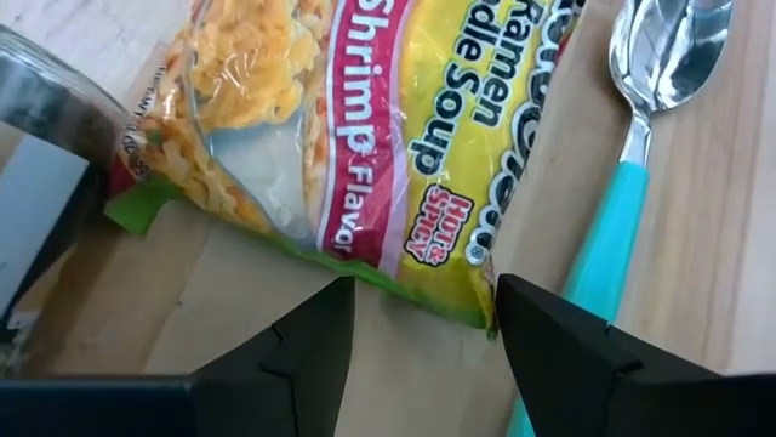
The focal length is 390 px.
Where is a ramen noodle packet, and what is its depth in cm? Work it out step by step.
Location: (365, 135)
Opposite edges: (163, 67), (525, 163)
Apparent size = √((525 − 163)² + (163 − 67)²) = 375 px
True size ≈ 9.0 cm
Distance = focal length × true size ÷ apparent size = 390 × 9.0 ÷ 375 = 9.4 cm
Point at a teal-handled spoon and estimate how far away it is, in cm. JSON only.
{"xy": [631, 182], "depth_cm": 12.2}
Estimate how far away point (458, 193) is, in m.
0.092
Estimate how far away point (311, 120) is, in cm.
9.3
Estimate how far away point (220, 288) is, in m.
0.114
